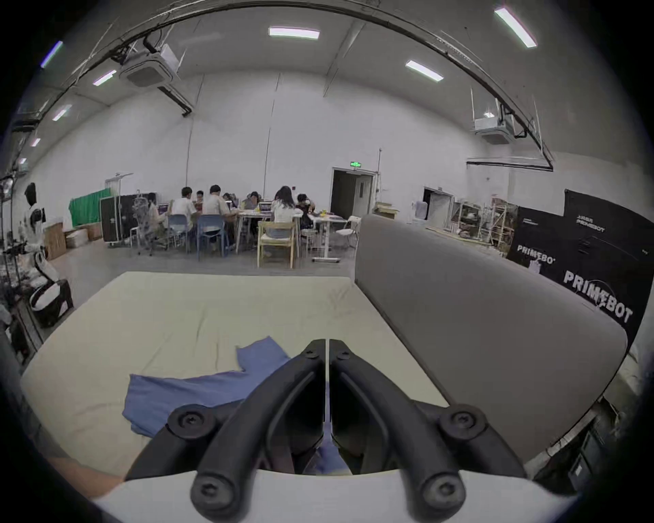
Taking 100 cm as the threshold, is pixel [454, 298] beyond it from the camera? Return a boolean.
false
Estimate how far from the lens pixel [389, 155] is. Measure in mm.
5979 mm
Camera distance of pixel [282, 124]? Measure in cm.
487.3 cm
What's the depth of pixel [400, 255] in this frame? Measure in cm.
86.4 cm
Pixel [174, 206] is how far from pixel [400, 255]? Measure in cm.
365.8 cm
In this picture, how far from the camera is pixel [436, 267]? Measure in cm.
62.4 cm
